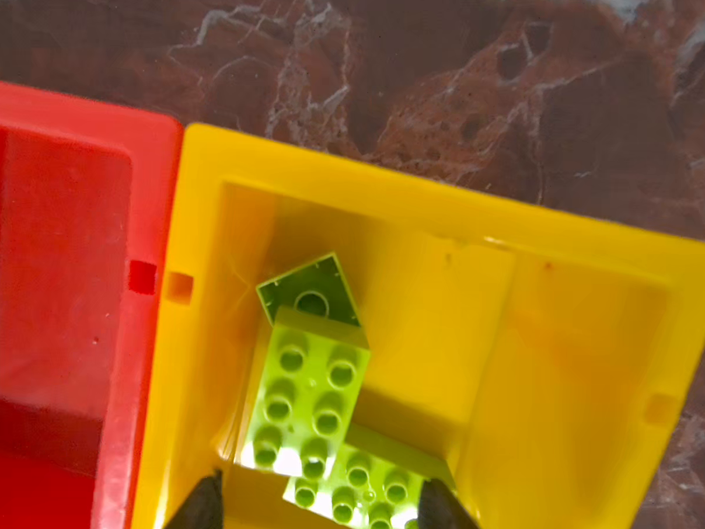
**If you measured from the camera, would the green bricks near x=310, y=391 or the surface at x=66, y=278 be closer?**
the green bricks near x=310, y=391

**Give the 3D distance separating the surface at x=66, y=278 and the green bricks near x=310, y=391.**
Around 12.3 centimetres.

**what's the real distance the surface at x=699, y=106 to the surface at x=607, y=257**
Around 11.5 centimetres.

**depth from camera for the surface at x=699, y=106**
About 16.1 centimetres.

